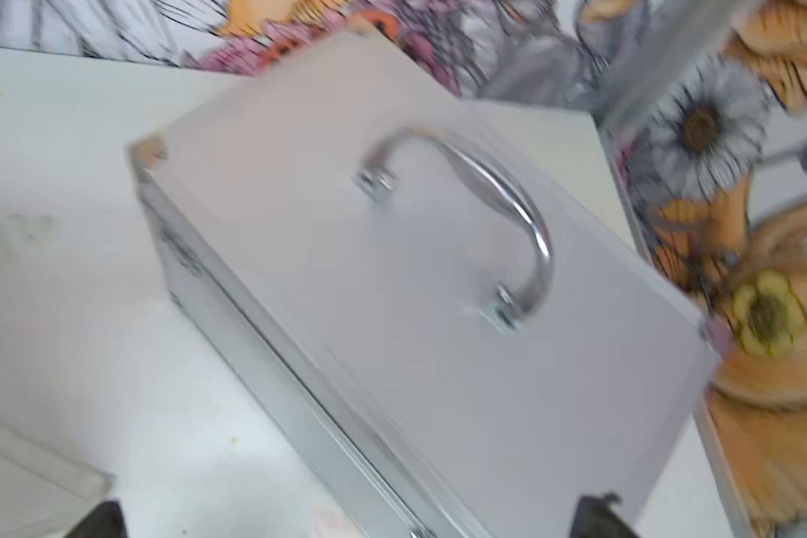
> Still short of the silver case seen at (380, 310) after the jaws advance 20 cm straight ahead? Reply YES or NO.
NO
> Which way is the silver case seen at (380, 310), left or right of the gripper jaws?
My answer: right.
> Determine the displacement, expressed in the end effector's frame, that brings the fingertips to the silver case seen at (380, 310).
Move 1.3 cm right, 3.7 cm down and 11.8 cm forward.
